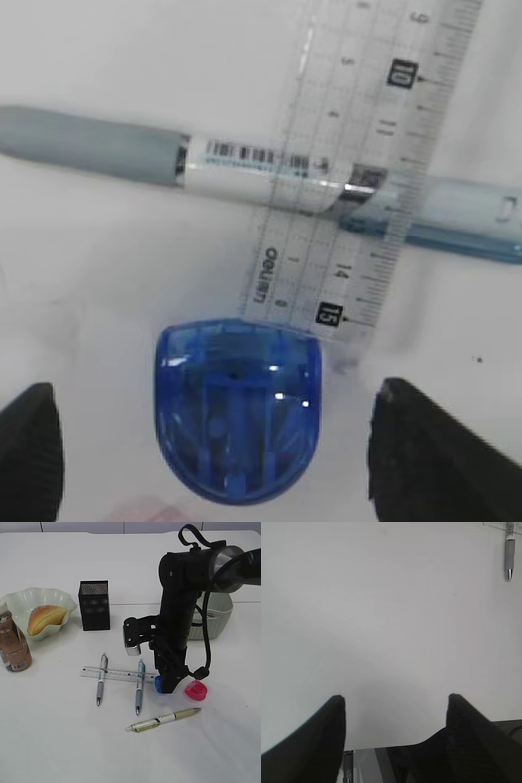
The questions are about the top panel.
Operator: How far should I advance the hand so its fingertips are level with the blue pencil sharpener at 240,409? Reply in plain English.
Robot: The axial distance from the jaws to the blue pencil sharpener at 240,409 is 0.8 centimetres.
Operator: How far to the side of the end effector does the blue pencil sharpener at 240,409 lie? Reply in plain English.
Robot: The off-center distance of the blue pencil sharpener at 240,409 from the gripper centerline is 0.6 centimetres right.
